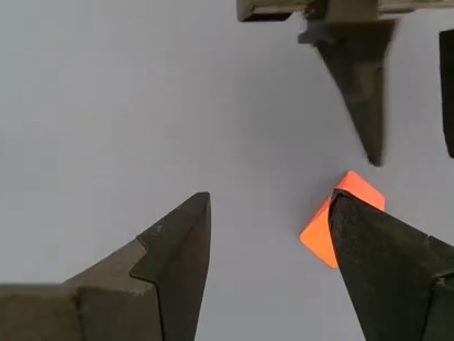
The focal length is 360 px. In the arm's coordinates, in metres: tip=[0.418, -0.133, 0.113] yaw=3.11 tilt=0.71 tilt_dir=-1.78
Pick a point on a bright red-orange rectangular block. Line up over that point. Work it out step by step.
Bright red-orange rectangular block: pixel (316, 238)
Going straight down, the gripper lands at: (228, 242)
Error right in the image ≈ 0.054 m
Error up in the image ≈ 0.003 m
Image right, in the arm's axes = (cos(yaw), sin(yaw)) = (cos(3.11), sin(3.11)) = (-1.000, 0.032)
Image up, in the arm's axes = (-sin(yaw), cos(yaw)) = (-0.032, -1.000)
Move = error right × image right + error up × image up = 0.054 × (-1.000, 0.032) + 0.003 × (-0.032, -1.000) = (-0.054, -0.001) m
Goal = tip + move = (0.418, -0.133) + (-0.054, -0.001) = (0.364, -0.134) m
Distance to move = √((-0.054)² + (-0.001)²) = 0.054 m
Lined up already (within 0.02 m)? 0.054 ≥ 0.02, so no
